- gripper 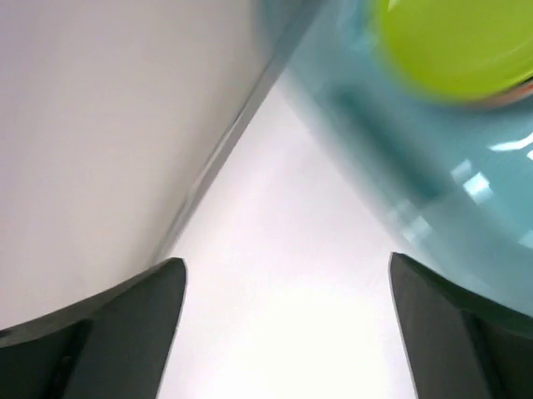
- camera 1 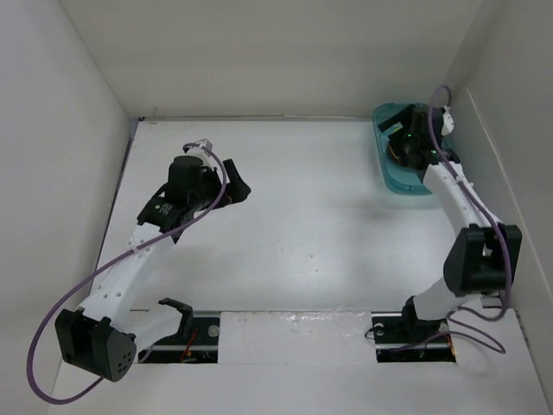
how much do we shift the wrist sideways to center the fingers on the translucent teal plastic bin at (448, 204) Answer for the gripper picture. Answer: Right: 5.0 inches
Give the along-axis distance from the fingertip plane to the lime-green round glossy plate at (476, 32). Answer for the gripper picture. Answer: 7.7 inches
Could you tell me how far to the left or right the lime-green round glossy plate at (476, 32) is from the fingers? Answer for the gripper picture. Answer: Right: 5.4 inches
